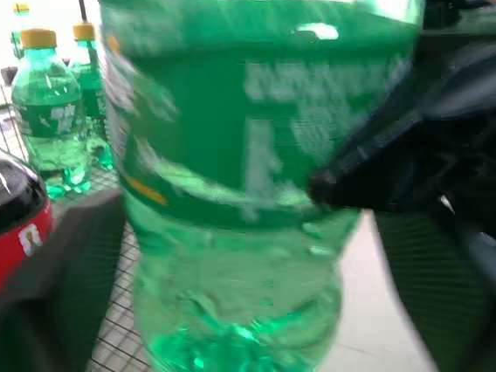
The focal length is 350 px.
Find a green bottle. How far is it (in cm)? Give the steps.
Position in the image: (45, 90)
Opposite edges: (30, 28), (69, 190)
Span in the image = √((69 - 30)² + (190 - 28)²) = 167 px
True span ≈ 15.2 cm
Depth = focal length · true span / span in the image = 350 · 15.2 / 167 = 31.9 cm
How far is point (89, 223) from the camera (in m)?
0.071
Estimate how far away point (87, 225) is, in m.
0.070
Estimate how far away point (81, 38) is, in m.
0.354
